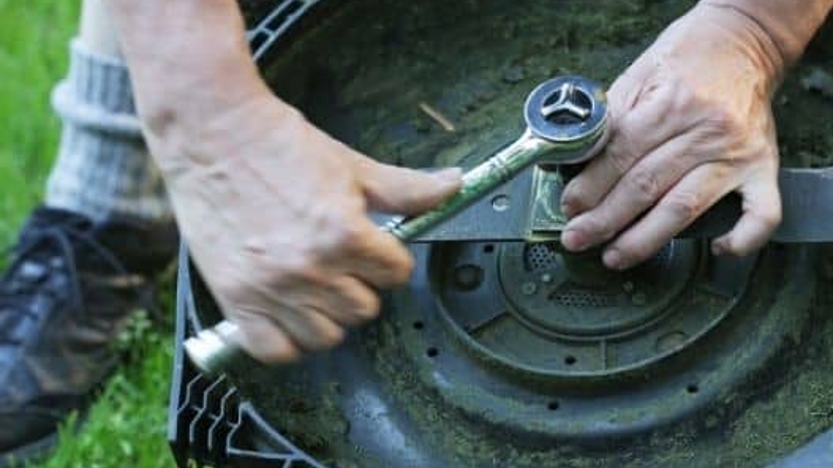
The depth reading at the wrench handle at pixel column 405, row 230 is 1.22 meters.
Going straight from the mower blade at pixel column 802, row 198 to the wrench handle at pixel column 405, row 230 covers 0.22 meters.
